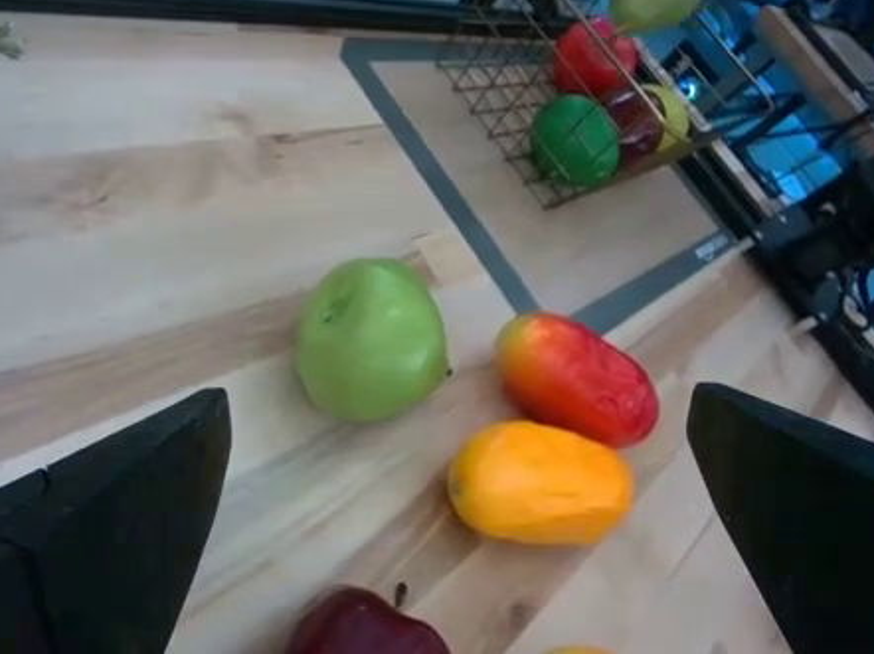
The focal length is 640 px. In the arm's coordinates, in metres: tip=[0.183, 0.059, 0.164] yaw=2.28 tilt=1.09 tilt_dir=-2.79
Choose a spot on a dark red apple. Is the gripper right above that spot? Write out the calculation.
Dark red apple: pixel (349, 625)
Where the gripper would land: (153, 604)
Offset right in the image: about 0.053 m
Offset up in the image: about -0.009 m
Image right, in the arm's axes = (cos(yaw), sin(yaw)) = (cos(2.28), sin(2.28)) = (-0.651, 0.759)
Image up, in the arm's axes = (-sin(yaw), cos(yaw)) = (-0.759, -0.651)
Move = offset right * image right + offset up * image up = 0.053 * (-0.651, 0.759) + (-0.009) * (-0.759, -0.651) = (-0.028, 0.046) m
New position = tip + move = (0.183, 0.059) + (-0.028, 0.046) = (0.155, 0.105) m
Distance to move = sqrt((-0.028)^2 + 0.046^2) = 0.054 m
Lined up (within 0.02 m)? 0.054 >= 0.02, so no
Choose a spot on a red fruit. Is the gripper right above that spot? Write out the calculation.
Red fruit: pixel (578, 386)
Where the gripper would land: (153, 604)
Offset right in the image: about 0.189 m
Offset up in the image: about 0.124 m
Image right, in the arm's axes = (cos(yaw), sin(yaw)) = (cos(2.28), sin(2.28)) = (-0.651, 0.759)
Image up, in the arm's axes = (-sin(yaw), cos(yaw)) = (-0.759, -0.651)
Move = offset right * image right + offset up * image up = 0.189 * (-0.651, 0.759) + 0.124 * (-0.759, -0.651) = (-0.217, 0.063) m
New position = tip + move = (0.183, 0.059) + (-0.217, 0.063) = (-0.034, 0.122) m
Distance to move = sqrt((-0.217)^2 + 0.063^2) = 0.226 m
Lined up (within 0.02 m)? 0.226 >= 0.02, so no
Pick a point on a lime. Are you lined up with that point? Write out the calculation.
Lime: pixel (574, 129)
Where the gripper would land: (153, 604)
Offset right in the image: about 0.226 m
Offset up in the image: about 0.359 m
Image right, in the arm's axes = (cos(yaw), sin(yaw)) = (cos(2.28), sin(2.28)) = (-0.651, 0.759)
Image up, in the arm's axes = (-sin(yaw), cos(yaw)) = (-0.759, -0.651)
Move = offset right * image right + offset up * image up = 0.226 * (-0.651, 0.759) + 0.359 * (-0.759, -0.651) = (-0.420, -0.062) m
New position = tip + move = (0.183, 0.059) + (-0.420, -0.062) = (-0.237, -0.003) m
Distance to move = sqrt((-0.420)^2 + (-0.062)^2) = 0.425 m
Lined up (within 0.02 m)? 0.425 >= 0.02, so no
